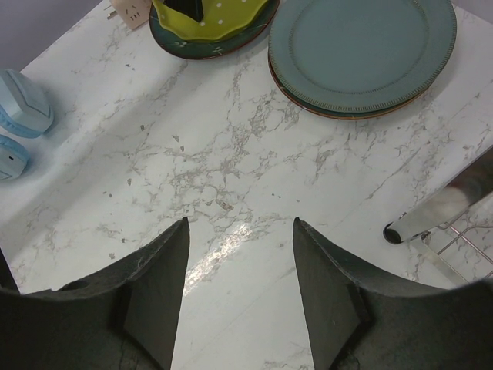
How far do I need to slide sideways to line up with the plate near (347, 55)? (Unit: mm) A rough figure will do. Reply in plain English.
From here, 135 mm to the right.
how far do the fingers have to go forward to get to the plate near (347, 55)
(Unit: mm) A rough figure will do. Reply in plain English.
About 293 mm.
